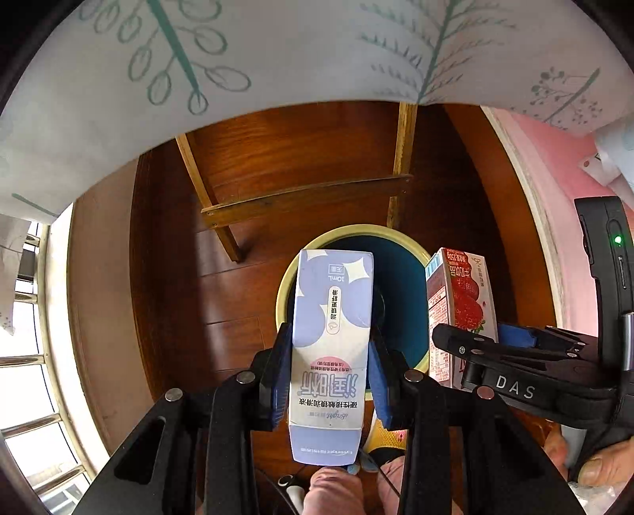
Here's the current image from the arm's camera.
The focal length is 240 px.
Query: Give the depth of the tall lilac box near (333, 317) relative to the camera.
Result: 10.8 centimeters
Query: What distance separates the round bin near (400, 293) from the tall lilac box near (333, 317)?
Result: 36.0 centimeters
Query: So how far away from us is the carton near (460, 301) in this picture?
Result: 16.8 centimeters
